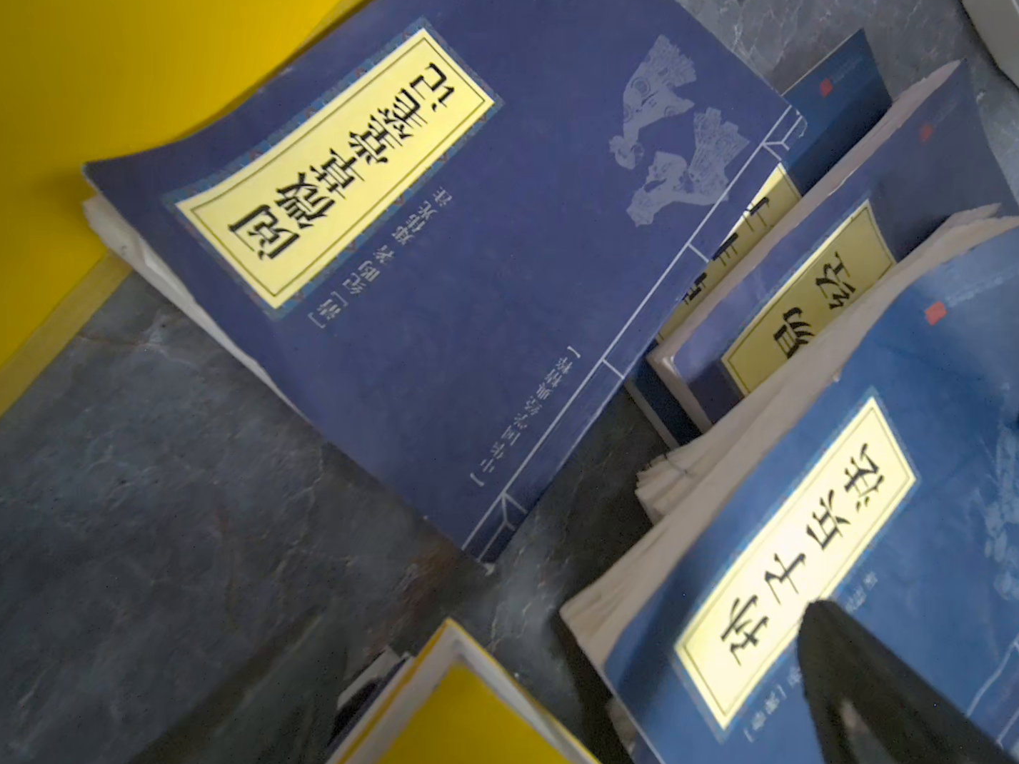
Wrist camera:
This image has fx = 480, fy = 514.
In real life, the yellow label seen at (286,213) is about 89 mm long.
Straight-line distance, the yellow label seen at (286,213) to the top navy book seen at (443,228): 42 mm.
The estimated depth of the top navy book from the camera is 145 mm.
The width across the yellow label seen at (286,213) works out to 33 mm.
